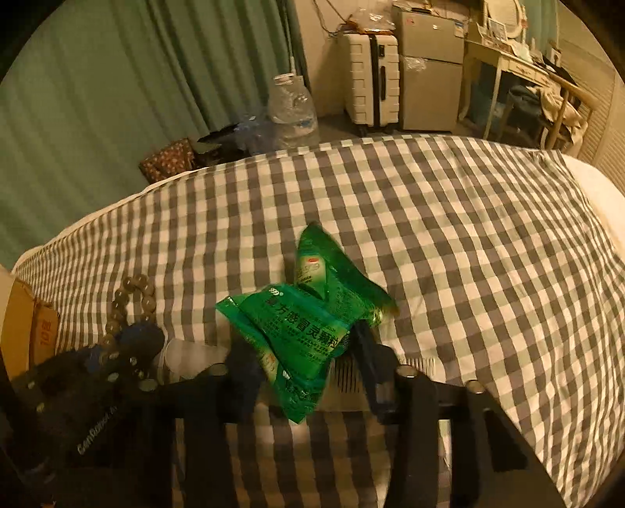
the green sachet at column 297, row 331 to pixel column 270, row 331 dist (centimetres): 1
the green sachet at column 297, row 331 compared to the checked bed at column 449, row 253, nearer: green sachet
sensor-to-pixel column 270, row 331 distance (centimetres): 10
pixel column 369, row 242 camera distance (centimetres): 14
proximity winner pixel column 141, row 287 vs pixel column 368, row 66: pixel column 141, row 287
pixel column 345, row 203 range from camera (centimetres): 16
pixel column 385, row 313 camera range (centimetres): 12
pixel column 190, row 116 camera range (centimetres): 136
